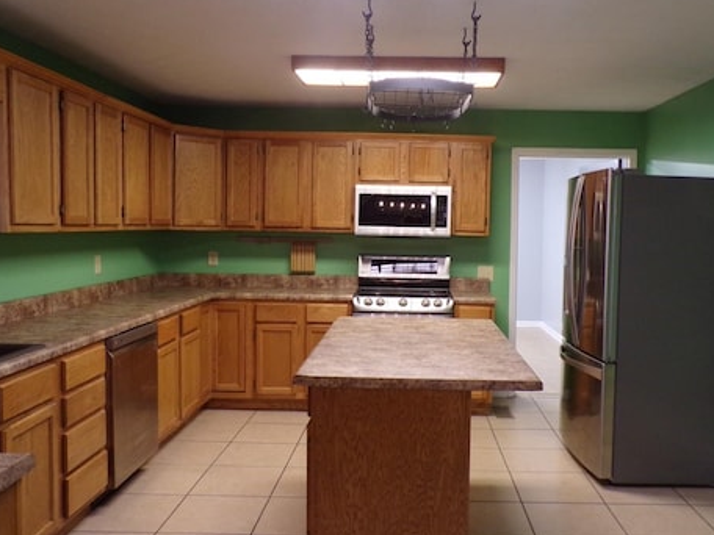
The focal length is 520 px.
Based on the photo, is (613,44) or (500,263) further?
(500,263)

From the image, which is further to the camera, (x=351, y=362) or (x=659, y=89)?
(x=659, y=89)

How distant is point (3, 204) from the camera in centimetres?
255

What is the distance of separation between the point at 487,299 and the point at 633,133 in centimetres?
201

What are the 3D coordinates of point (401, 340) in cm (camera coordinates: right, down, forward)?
(21, 34, 242)

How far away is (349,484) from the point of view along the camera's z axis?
6.82ft

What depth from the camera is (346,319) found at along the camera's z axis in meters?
2.94

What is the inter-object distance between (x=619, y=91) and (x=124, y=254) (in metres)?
4.00

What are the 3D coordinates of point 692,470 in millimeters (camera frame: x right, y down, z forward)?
(1949, 1173, 2912)

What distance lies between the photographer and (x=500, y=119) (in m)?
4.43

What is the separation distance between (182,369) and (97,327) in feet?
3.32

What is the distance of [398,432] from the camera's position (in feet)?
6.74

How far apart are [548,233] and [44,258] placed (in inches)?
242

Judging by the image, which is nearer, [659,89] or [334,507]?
[334,507]

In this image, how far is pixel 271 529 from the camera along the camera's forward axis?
8.59ft

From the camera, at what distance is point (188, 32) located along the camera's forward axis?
9.14 ft

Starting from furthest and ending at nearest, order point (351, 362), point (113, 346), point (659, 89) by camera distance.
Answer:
1. point (659, 89)
2. point (113, 346)
3. point (351, 362)

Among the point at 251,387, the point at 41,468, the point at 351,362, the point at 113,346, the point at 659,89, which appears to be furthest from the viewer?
the point at 251,387

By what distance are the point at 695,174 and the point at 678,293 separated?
114 centimetres

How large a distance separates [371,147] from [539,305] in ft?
14.9

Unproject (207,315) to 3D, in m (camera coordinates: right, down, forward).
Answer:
(-1.14, 0.36, 4.12)

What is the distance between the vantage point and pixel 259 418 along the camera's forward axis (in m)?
4.13

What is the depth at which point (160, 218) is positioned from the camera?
4080 millimetres
